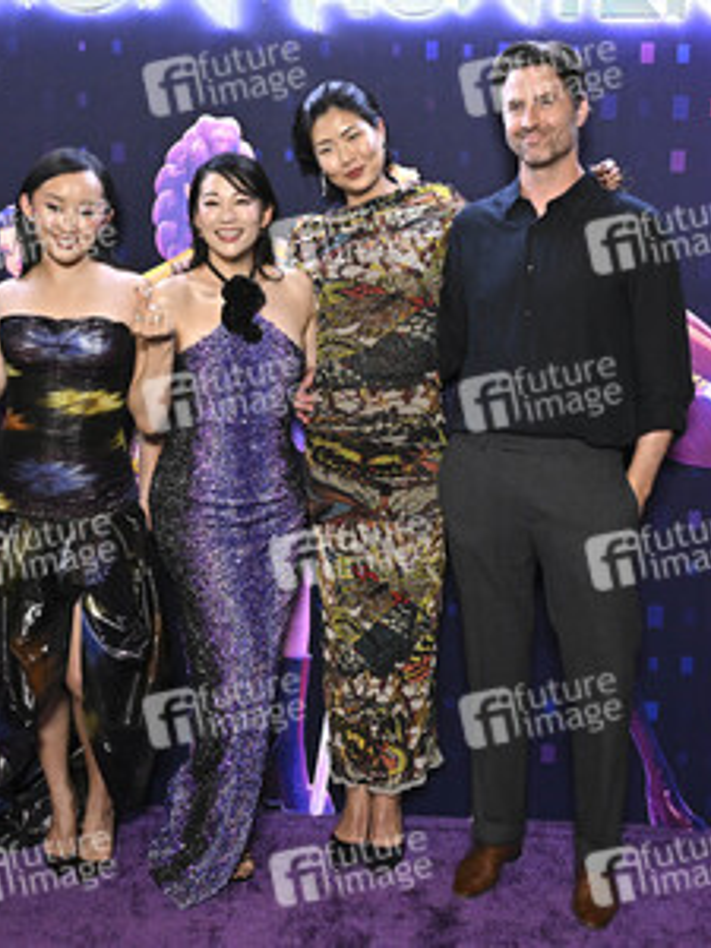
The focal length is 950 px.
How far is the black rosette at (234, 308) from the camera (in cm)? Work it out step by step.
Edge pixels: (202, 264), (258, 341)
Real size ≈ 19.5 cm
Apparent size = √((258 - 202)² + (341 - 264)²) = 95 px
Depth = focal length · real size / apparent size = 950 · 19.5 / 95 = 195.0 cm
